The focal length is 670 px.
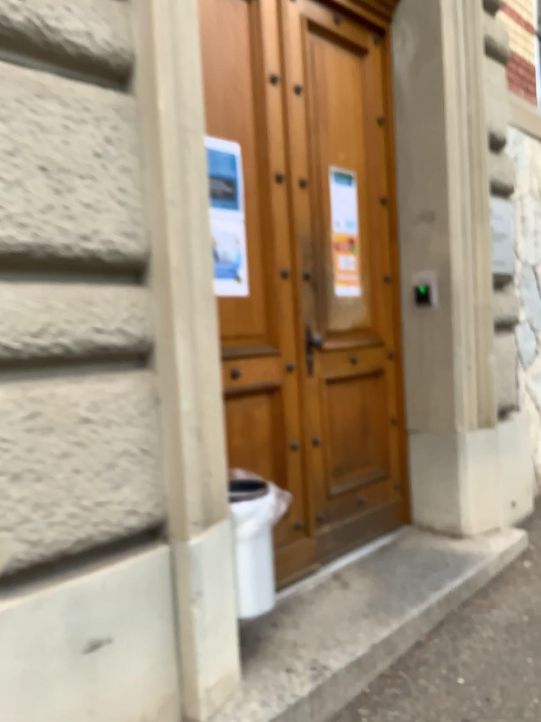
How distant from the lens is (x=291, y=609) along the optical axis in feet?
8.69

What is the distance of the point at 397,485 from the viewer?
3.60 m

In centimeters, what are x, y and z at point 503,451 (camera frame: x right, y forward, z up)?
(130, 376, -50)

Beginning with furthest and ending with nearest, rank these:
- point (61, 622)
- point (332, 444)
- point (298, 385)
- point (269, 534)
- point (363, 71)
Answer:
point (363, 71), point (332, 444), point (298, 385), point (269, 534), point (61, 622)

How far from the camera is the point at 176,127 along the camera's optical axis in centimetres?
196

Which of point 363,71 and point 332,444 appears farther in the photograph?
point 363,71

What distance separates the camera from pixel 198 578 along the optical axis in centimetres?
200

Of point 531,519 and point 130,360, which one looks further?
point 531,519

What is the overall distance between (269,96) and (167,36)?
3.37 ft

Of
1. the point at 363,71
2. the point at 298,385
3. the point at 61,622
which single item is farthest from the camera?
the point at 363,71

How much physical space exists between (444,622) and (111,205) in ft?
7.03

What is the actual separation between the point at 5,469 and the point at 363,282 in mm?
2274

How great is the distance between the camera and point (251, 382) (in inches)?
109

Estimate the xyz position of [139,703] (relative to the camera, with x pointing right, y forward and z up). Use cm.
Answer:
(-36, 186, -95)

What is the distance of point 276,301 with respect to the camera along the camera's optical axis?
2898mm

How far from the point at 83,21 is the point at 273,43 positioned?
1328 millimetres

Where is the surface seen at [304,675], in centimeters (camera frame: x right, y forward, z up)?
(11, 219, -103)

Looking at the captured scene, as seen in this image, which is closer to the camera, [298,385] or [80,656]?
[80,656]

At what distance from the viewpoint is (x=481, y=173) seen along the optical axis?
3539 mm

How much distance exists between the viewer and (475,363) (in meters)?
3.48

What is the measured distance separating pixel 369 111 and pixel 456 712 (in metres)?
2.79

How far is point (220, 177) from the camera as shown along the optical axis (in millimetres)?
2676

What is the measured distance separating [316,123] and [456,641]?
2.34m
